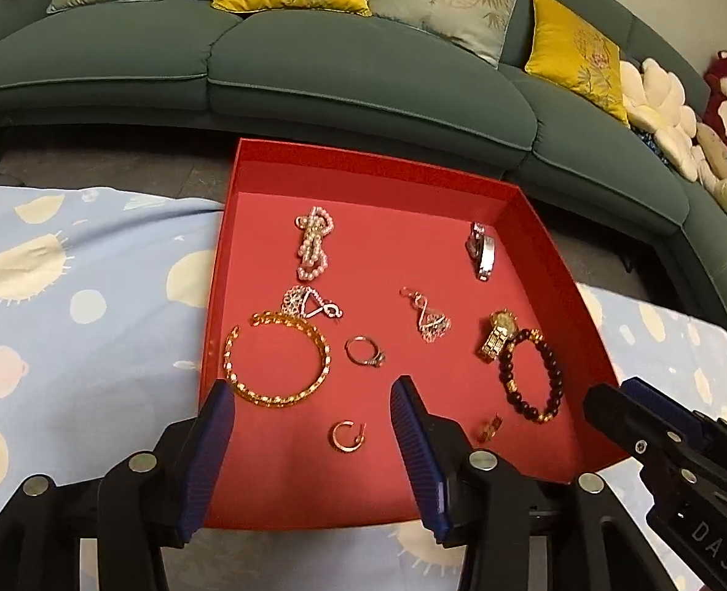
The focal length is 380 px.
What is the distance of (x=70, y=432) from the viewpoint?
0.14 m

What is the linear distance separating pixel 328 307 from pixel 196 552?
157 mm

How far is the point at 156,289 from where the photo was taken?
0.685 ft

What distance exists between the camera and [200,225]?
0.820 feet

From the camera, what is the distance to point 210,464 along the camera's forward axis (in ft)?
0.28

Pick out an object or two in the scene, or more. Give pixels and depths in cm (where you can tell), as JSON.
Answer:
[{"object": "rhinestone pendant", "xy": [308, 303], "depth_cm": 23.4}, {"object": "pearl hair clip", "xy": [312, 242], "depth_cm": 25.0}, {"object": "small gold hoop earring", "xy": [346, 437]}, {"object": "red tray", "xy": [550, 249], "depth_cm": 27.3}, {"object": "thin silver ring", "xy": [365, 354]}, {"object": "green sofa", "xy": [251, 58], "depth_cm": 59.9}]

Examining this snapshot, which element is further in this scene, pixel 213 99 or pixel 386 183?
pixel 213 99

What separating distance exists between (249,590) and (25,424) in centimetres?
13.9

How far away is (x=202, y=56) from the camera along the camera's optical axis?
581 millimetres

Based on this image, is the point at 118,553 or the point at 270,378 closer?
the point at 118,553

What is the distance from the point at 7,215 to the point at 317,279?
0.25 m

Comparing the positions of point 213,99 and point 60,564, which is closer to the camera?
point 60,564

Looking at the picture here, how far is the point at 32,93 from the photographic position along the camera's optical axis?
51.2 cm

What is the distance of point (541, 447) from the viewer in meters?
0.21

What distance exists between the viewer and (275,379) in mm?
195

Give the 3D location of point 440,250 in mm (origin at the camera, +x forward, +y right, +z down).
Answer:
(301, 62, -36)

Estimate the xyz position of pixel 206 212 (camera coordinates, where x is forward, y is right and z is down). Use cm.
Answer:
(25.9, -11.4, -6.2)

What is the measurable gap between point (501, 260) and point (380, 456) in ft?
0.67
